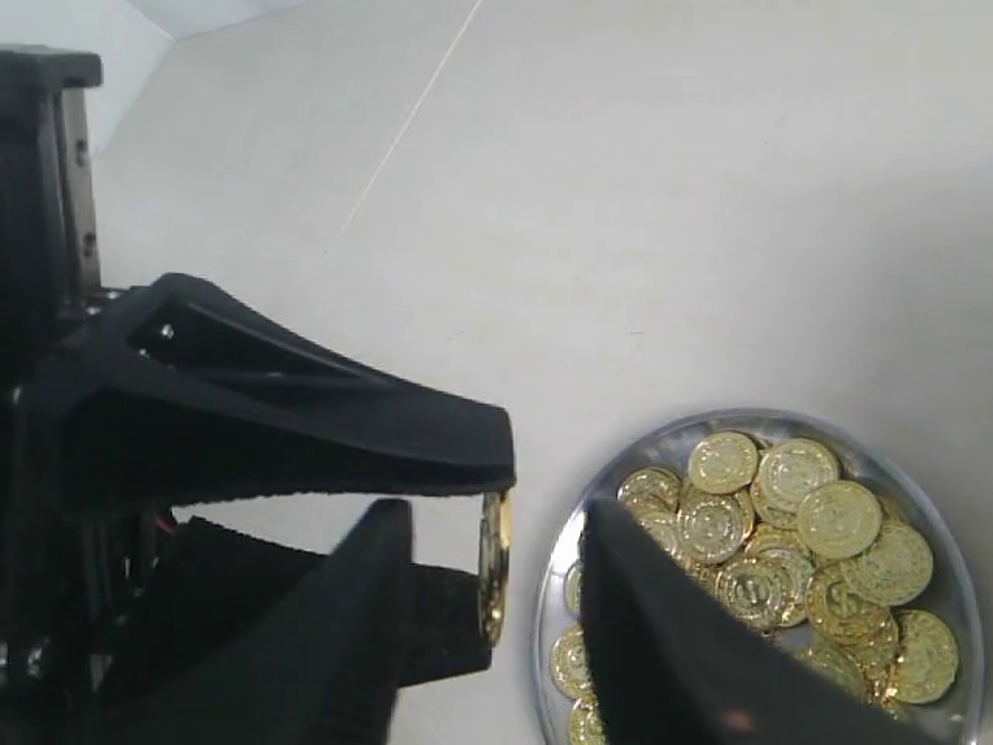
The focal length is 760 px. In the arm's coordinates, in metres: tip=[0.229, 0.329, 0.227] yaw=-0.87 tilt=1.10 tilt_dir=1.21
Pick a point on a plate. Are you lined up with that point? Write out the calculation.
Plate: at (956, 593)
Going straight down, the gripper lands at: (944, 696)
Error right in the image ≈ 0.011 m
Error up in the image ≈ 0.035 m
Image right, in the arm's axes = (cos(yaw), sin(yaw)) = (cos(-0.87), sin(-0.87)) = (0.645, -0.764)
Image up, in the arm's axes = (-sin(yaw), cos(yaw)) = (0.764, 0.645)
Move = error right × image right + error up × image up = 0.011 × (0.645, -0.764) + 0.035 × (0.764, 0.645) = (0.034, 0.014) m
New position = tip + move = (0.229, 0.329) + (0.034, 0.014) = (0.263, 0.343) m
Distance to move = √(0.034² + 0.014²) = 0.037 m
Lined up (within 0.02 m)? 0.037 ≥ 0.02, so no
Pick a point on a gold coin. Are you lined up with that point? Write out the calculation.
Gold coin: at (840, 519)
Going straight down, the gripper lands at: (944, 696)
Error right in the image ≈ -0.022 m
Error up in the image ≈ 0.070 m
Image right, in the arm's axes = (cos(yaw), sin(yaw)) = (cos(-0.87), sin(-0.87)) = (0.645, -0.764)
Image up, in the arm's axes = (-sin(yaw), cos(yaw)) = (0.764, 0.645)
Move = error right × image right + error up × image up = -0.022 × (0.645, -0.764) + 0.070 × (0.764, 0.645) = (0.039, 0.062) m
New position = tip + move = (0.229, 0.329) + (0.039, 0.062) = (0.268, 0.391) m
Distance to move = √(0.039² + 0.062²) = 0.073 m
Lined up (within 0.02 m)? 0.073 ≥ 0.02, so no
